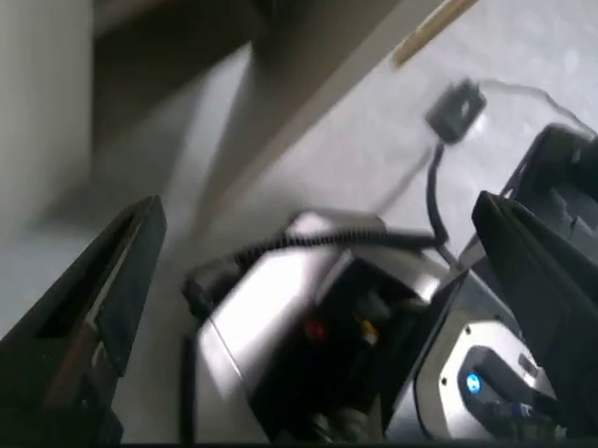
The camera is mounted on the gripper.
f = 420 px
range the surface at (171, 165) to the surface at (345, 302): 0.41 m
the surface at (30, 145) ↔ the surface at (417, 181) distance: 0.83 m
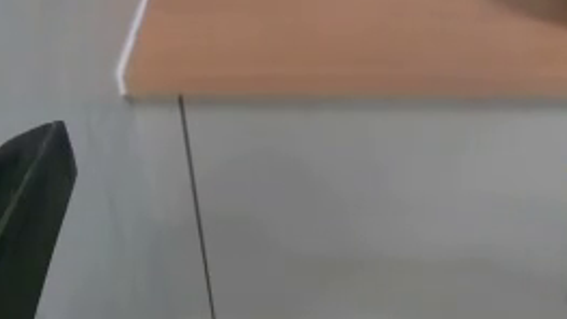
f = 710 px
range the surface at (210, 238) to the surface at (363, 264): 0.13 m
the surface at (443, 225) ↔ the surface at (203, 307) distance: 0.23 m
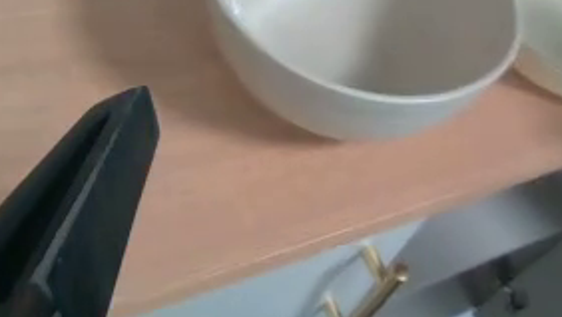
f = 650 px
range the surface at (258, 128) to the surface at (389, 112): 0.07 m
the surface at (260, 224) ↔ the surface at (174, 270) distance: 0.04 m
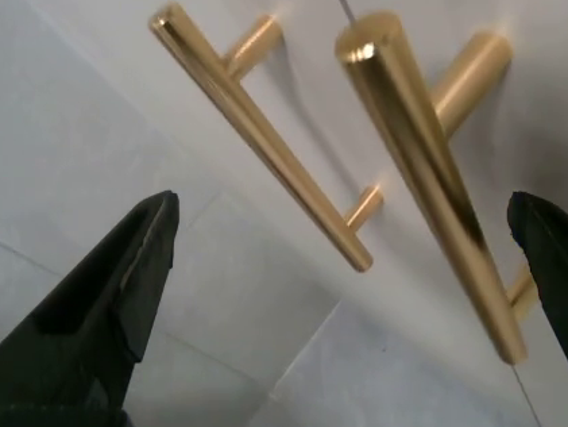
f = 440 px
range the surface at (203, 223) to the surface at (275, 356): 0.32 m
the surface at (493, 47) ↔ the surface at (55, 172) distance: 0.49 m
